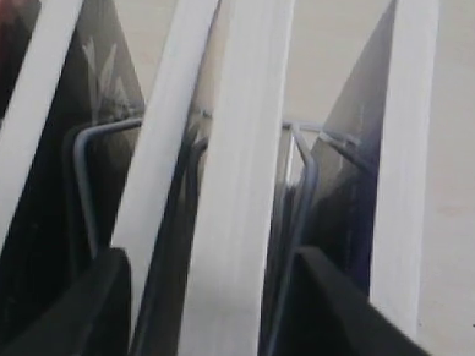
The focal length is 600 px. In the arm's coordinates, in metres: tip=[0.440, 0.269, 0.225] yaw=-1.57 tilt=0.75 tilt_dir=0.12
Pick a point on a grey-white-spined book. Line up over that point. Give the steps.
Grey-white-spined book: pixel (238, 108)
Spot straight below the gripper: (219, 300)
Offset right in the image ≈ 0.004 m
Offset up in the image ≈ 0.048 m
Image right, in the arm's axes = (cos(yaw), sin(yaw)) = (cos(-1.57), sin(-1.57)) = (0.001, -1.000)
Image up, in the arm's axes = (-sin(yaw), cos(yaw)) = (1.000, 0.001)
Move = offset right * image right + offset up * image up = 0.004 * (0.001, -1.000) + 0.048 * (1.000, 0.001) = (0.048, -0.004) m
New position = tip + move = (0.440, 0.269) + (0.048, -0.004) = (0.488, 0.265) m
Distance to move = sqrt(0.048^2 + (-0.004)^2) = 0.048 m
Lined up before moving (within 0.02 m)? 0.048 >= 0.02, so no
